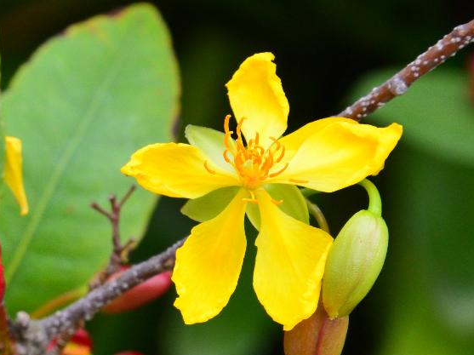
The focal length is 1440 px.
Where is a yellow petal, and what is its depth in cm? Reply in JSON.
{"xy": [288, 265], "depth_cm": 16.3}
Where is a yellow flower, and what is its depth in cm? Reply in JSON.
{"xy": [259, 196], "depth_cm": 16.9}
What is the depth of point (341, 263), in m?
0.157
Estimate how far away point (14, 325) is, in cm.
17.9
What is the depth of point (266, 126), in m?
0.171
